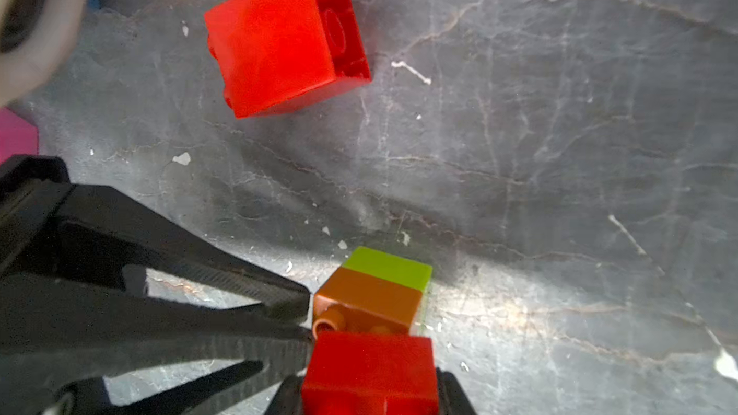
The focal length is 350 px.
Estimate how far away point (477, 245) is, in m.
0.128
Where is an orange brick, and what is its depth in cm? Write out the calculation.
Position in the image: (361, 302)
Edges: (314, 302), (421, 299)
Size in the image = √((421 - 314)² + (302 - 299)²) = 107 px
Real size ≈ 3.5 cm
Depth = focal length × real size / size in the image = 350 × 3.5 / 107 = 11.4 cm
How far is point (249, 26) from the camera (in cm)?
10.5
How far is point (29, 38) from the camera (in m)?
0.068
